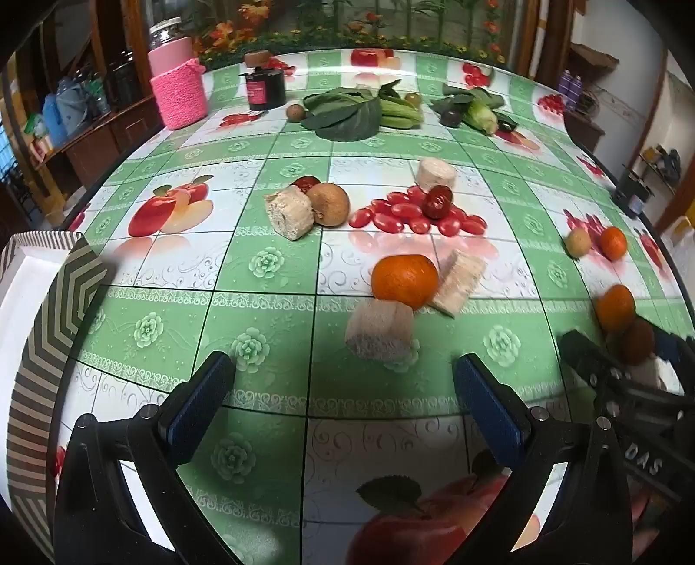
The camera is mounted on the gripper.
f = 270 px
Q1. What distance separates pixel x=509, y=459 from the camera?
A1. 56 millimeters

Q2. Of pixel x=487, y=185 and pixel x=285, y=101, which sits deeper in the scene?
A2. Pixel x=285, y=101

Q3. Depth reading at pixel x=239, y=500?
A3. 76 millimeters

